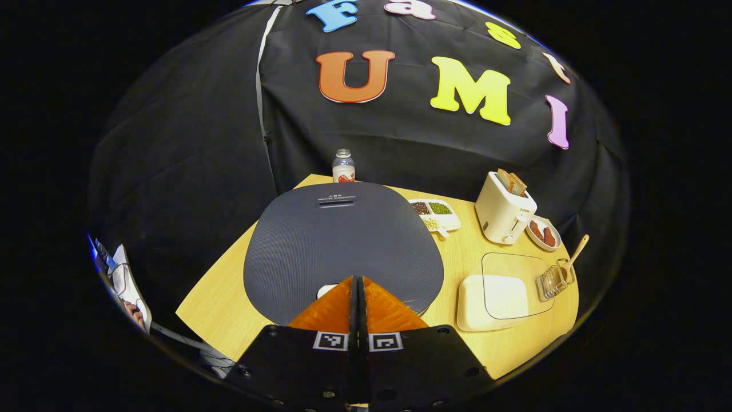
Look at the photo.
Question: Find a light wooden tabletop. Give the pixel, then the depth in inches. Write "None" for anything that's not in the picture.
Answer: (229,297), 10 in

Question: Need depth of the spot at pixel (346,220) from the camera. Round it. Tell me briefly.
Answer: Depth: 8 in.

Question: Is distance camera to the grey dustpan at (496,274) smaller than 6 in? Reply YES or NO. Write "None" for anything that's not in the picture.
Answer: None

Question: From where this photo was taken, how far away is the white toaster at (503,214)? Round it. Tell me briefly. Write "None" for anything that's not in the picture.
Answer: Somewhere near 14 in.

